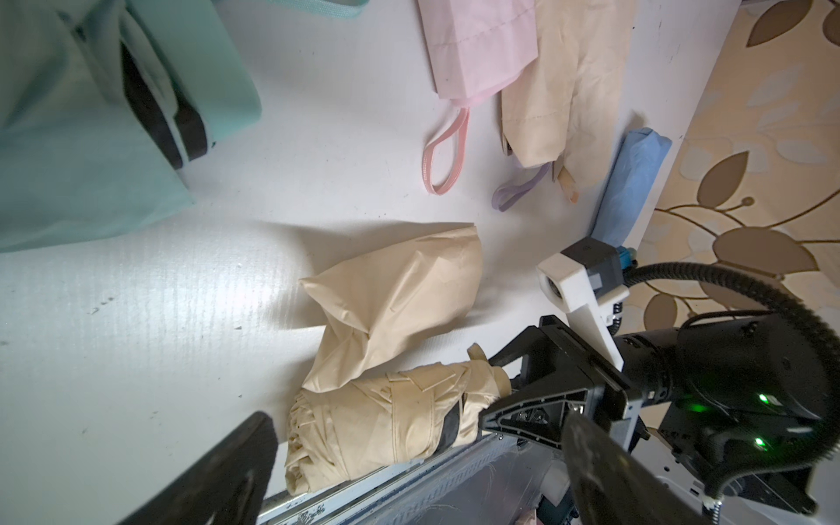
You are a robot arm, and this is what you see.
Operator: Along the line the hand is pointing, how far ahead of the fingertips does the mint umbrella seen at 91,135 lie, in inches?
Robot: approx. 1.0 in
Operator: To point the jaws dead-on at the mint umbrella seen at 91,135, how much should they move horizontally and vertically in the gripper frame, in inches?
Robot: left 3.6 in, up 3.2 in
